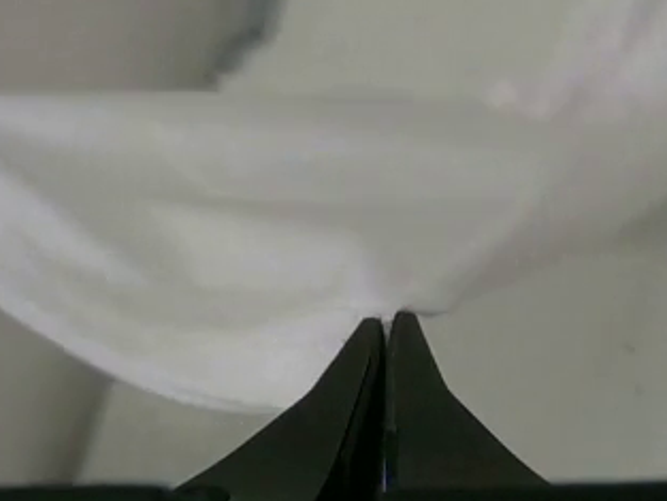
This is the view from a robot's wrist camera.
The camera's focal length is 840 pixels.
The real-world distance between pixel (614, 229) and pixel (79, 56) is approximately 61.7 cm.
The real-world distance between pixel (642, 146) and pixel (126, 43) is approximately 62.1 cm.
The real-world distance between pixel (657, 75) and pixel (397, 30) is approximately 26.6 cm.
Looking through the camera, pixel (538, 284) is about 54.7 cm away.
